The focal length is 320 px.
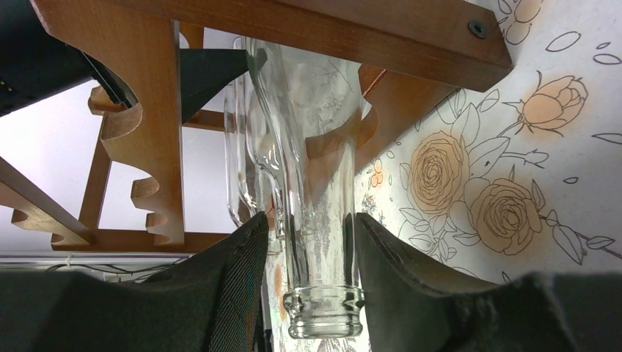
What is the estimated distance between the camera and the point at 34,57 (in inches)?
6.88

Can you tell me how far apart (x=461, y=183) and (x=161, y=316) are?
0.121m

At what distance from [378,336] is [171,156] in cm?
14.3

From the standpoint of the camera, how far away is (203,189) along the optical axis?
2.248ft

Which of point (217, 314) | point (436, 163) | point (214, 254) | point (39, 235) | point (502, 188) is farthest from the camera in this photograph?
point (39, 235)

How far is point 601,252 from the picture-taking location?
8.4cm

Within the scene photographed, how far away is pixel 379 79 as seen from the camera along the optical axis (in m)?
0.123

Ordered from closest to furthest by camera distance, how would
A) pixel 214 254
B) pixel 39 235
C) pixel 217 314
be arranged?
1. pixel 217 314
2. pixel 214 254
3. pixel 39 235

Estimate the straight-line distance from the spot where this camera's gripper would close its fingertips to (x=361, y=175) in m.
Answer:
0.077

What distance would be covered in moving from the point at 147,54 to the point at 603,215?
147mm

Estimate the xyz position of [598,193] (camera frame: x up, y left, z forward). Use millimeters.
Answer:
(-4, -78, 86)

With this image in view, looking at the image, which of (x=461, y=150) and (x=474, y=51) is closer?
(x=474, y=51)

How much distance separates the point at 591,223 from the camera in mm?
87

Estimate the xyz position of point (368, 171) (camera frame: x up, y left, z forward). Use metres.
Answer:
(0.005, -0.036, 0.208)

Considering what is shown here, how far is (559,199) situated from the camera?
96 mm

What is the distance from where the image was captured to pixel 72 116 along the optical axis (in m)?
0.528

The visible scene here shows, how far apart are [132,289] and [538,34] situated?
5.35 inches

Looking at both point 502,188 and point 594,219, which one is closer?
point 594,219

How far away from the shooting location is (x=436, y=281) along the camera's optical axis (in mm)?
70

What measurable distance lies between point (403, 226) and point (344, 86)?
3.25 inches

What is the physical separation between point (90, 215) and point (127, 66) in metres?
0.385

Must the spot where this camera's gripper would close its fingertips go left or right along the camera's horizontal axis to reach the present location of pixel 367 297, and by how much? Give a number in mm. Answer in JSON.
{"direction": "right", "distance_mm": 20}

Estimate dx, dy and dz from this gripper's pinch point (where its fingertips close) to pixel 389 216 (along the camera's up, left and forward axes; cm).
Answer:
(-0.3, -4.4, 3.2)

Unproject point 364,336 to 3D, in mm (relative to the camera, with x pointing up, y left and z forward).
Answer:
(-96, -31, 193)

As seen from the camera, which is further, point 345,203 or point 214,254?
point 345,203

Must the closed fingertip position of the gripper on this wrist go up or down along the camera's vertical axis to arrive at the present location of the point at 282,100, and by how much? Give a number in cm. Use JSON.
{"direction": "up", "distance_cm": 5.0}

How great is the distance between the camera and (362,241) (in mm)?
124
